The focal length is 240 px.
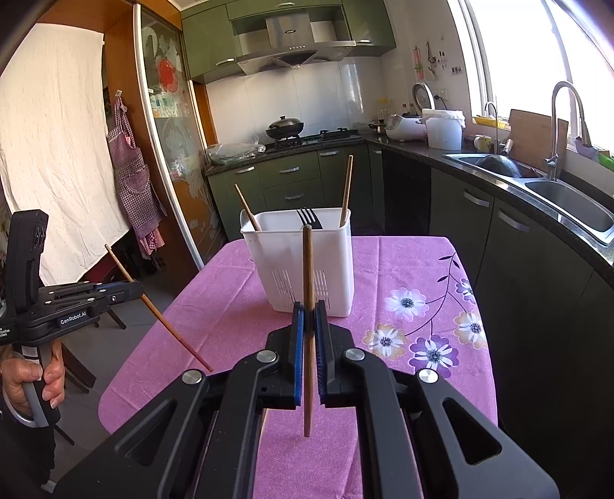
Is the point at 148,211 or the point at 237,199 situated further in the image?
the point at 237,199

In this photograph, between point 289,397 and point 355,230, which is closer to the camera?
point 289,397

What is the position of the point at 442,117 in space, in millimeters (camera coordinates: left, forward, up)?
(-691, 896, 685)

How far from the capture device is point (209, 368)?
30.3 cm

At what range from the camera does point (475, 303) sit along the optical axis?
1.023 feet

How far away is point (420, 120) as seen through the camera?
116.0 cm

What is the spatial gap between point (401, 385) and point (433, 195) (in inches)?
41.58

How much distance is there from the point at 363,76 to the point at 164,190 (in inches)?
79.82

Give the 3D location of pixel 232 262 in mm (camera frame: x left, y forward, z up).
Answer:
(176, 558, -22)

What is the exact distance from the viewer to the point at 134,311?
159.1cm

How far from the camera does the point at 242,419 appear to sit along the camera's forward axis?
0.175 ft

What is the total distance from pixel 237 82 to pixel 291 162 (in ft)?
3.47

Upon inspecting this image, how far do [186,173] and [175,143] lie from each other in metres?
0.23

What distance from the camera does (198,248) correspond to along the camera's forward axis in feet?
4.78

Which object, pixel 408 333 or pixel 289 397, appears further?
pixel 408 333

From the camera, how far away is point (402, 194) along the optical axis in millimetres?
1274

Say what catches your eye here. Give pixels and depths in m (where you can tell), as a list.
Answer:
- sink (567, 203)
- white utensil holder (277, 256): 0.314 m

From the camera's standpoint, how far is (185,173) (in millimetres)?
1391
